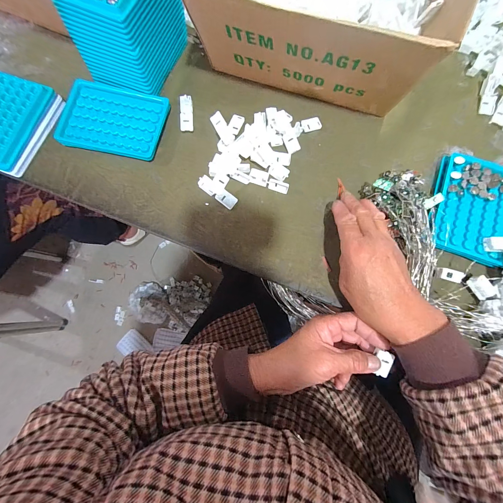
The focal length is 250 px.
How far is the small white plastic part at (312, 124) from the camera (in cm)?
35.6
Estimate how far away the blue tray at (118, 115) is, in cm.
34.5
